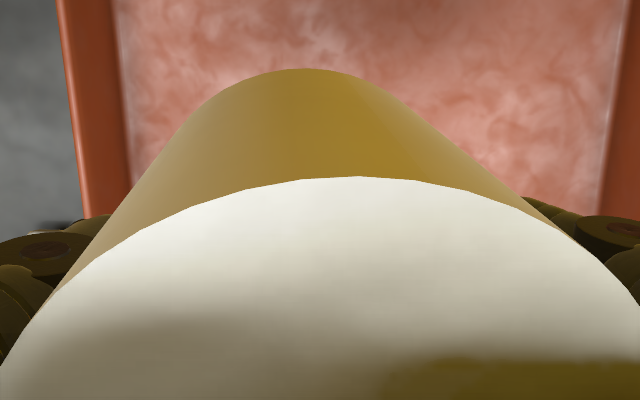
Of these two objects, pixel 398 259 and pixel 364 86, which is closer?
pixel 398 259

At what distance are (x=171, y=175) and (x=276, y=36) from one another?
0.464 metres

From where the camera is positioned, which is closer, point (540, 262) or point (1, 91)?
point (540, 262)

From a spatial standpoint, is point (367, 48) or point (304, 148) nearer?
point (304, 148)

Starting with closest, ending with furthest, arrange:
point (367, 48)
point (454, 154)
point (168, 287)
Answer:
point (168, 287), point (454, 154), point (367, 48)

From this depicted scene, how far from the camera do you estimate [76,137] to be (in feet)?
1.494

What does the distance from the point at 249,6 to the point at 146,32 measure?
99 millimetres

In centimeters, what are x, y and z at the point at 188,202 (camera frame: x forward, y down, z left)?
(6.0, 0.0, 1.4)

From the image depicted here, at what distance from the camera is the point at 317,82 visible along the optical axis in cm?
12.6

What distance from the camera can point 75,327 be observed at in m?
0.062

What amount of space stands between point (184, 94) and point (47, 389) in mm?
497

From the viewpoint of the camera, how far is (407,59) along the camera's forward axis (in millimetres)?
520

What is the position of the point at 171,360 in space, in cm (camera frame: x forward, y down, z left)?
(6.4, 1.8, 1.7)

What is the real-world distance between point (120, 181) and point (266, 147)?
0.499 meters

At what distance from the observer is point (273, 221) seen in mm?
59

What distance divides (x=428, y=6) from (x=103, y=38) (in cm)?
28.9

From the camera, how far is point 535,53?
0.515 m

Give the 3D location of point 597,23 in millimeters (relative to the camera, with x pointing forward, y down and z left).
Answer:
(506, -158, -248)

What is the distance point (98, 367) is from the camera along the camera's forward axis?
6.4 centimetres

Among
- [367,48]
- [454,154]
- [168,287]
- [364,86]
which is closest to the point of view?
[168,287]

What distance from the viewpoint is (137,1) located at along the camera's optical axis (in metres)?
0.512

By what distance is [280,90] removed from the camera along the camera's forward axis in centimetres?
11.8

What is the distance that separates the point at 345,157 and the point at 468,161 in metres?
0.026
